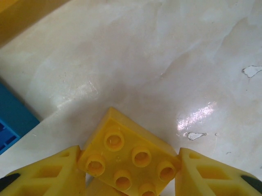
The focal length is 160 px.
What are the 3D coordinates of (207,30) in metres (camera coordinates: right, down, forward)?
(0.044, -0.039, 0.088)

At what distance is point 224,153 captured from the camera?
10.7 cm

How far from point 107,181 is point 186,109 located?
0.200 ft

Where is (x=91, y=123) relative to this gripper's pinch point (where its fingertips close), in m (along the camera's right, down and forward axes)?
(-0.023, -0.020, 0.002)

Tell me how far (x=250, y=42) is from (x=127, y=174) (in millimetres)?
100

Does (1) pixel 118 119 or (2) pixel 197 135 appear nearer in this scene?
(1) pixel 118 119

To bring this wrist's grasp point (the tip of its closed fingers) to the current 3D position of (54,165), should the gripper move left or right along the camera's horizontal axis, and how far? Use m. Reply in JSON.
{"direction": "left", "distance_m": 0.034}

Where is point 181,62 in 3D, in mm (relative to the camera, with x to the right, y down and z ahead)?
(31, -21, 91)

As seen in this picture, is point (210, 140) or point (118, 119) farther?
point (210, 140)

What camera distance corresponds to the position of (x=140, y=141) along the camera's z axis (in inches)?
3.12

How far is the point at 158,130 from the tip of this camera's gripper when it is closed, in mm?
24

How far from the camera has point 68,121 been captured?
0.095m

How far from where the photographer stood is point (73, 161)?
0.247 ft

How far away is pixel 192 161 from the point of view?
0.247 feet

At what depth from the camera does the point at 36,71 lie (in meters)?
0.087

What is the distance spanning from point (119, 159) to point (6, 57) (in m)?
0.080

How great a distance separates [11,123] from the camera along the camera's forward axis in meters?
0.071

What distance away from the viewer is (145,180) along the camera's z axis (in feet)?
0.276

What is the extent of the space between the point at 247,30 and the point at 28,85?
0.126m

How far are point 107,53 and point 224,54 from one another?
67 mm

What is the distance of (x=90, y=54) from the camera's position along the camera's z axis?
0.285ft

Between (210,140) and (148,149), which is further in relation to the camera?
(210,140)

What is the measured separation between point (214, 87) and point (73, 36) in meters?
0.086

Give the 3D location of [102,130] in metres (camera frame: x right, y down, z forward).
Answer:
(-0.012, 0.015, 0.078)
